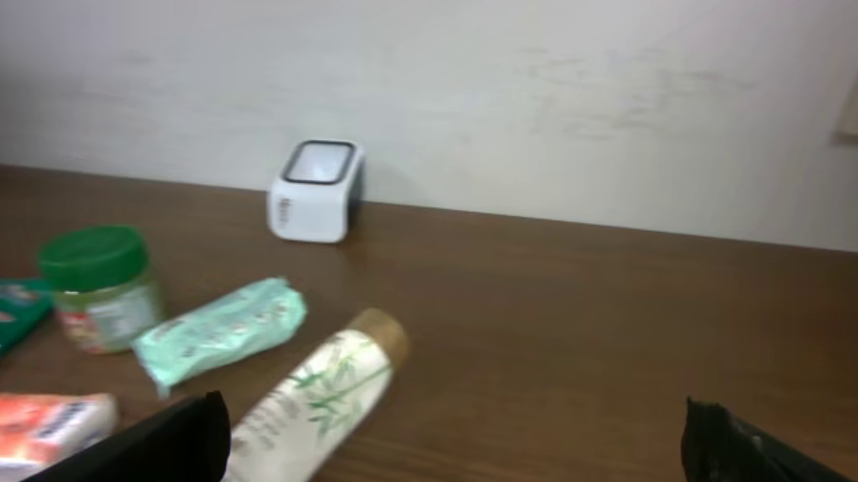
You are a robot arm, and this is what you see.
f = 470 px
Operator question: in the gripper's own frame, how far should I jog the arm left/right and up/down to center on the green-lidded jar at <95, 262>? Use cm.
left by 25.0, down by 6.8

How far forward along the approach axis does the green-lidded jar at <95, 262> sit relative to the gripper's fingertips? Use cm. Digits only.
22.1

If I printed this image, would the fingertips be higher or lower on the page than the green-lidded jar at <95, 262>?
lower

